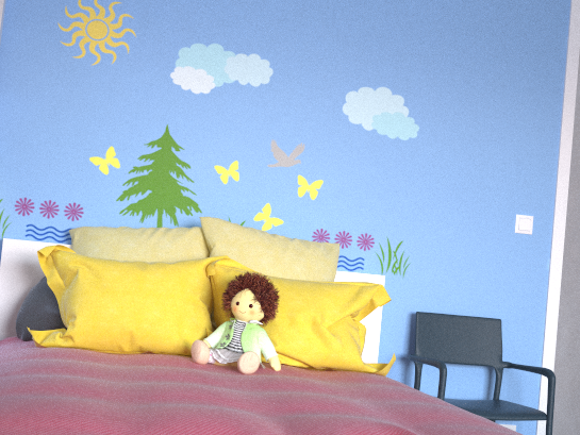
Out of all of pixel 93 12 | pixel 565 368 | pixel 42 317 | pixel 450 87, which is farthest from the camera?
pixel 565 368

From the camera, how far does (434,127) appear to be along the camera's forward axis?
13.4 feet

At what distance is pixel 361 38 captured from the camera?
13.2ft

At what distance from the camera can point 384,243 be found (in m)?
4.01

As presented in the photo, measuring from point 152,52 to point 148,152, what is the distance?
410 mm

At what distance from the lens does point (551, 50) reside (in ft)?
13.8

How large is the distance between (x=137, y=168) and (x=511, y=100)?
5.41ft

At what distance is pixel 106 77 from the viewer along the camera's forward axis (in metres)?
3.77

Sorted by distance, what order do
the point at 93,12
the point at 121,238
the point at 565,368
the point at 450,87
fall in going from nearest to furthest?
the point at 121,238, the point at 93,12, the point at 450,87, the point at 565,368

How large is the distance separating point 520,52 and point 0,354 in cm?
255

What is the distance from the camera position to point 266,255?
3.54m

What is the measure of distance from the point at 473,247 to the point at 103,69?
5.67 ft

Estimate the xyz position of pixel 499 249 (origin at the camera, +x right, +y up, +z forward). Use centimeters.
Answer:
(90, -14, 412)

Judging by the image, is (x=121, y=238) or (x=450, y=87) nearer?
(x=121, y=238)

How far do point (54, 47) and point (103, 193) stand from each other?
2.02 feet

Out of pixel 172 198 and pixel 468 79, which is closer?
pixel 172 198

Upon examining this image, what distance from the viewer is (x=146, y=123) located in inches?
150

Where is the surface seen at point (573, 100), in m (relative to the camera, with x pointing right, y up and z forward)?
(1.24, 0.51, 4.21)

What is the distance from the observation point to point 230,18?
12.8ft

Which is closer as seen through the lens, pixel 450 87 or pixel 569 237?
pixel 450 87

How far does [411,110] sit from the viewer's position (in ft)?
13.3

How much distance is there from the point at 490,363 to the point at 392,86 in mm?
1236

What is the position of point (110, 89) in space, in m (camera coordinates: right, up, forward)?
(-0.73, 0.52, 3.77)
